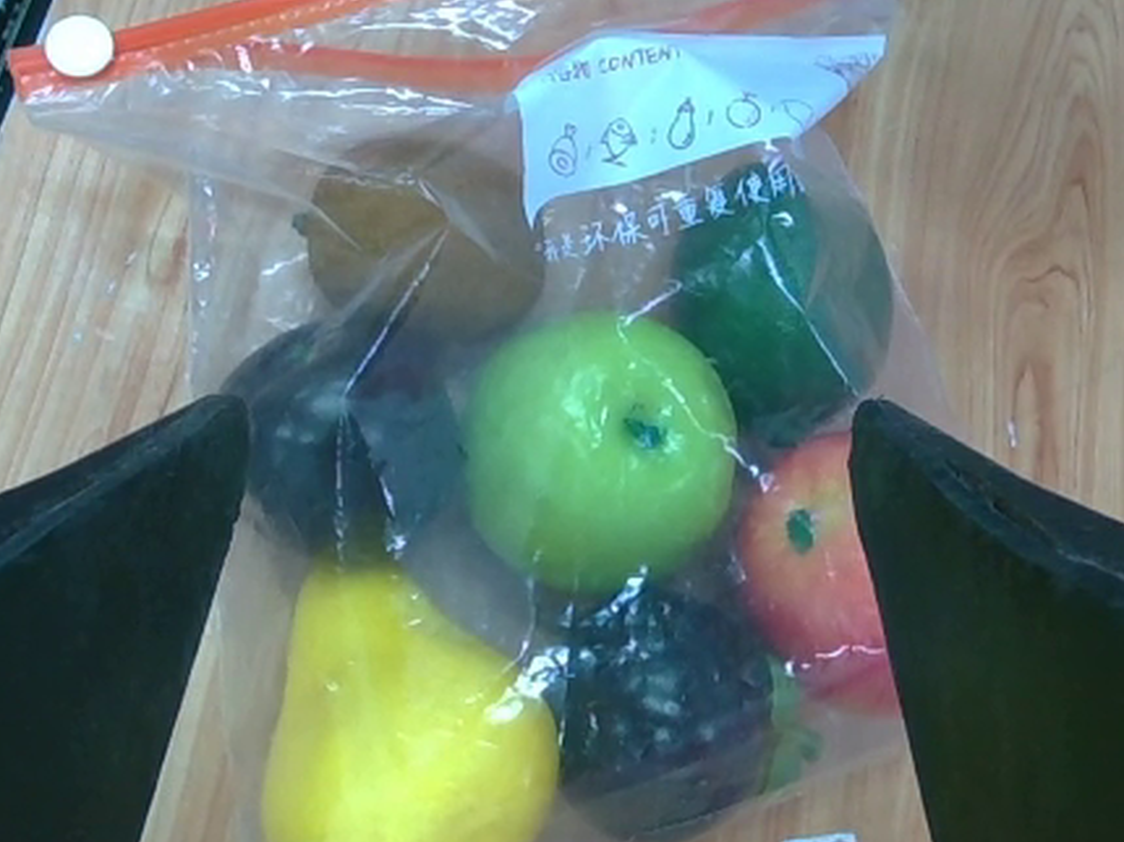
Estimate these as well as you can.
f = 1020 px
Which way in the image, up or down, should the robot move the yellow pear to put it at the fruit located at 552,424?
Up
Is the fruit located at 552,424 wider than a width of 7 in?
No
The yellow pear is the target. Which way does the red apple located at 819,550 have to move in the image to reach it, right or left?
Left
Given the fruit located at 552,424, is the red apple located at 819,550 left or right of it in the image?
Right
The yellow pear doesn't move. Which direction in the frame, up or down, does the red apple located at 819,550 have to travel to reach it?
Down
which direction does the red apple located at 819,550 need to be dragged to reach the light green apple located at 597,451, right or left?
Left
vertically in the picture, does the light green apple located at 597,451 go down or up to reach the yellow pear?
Down
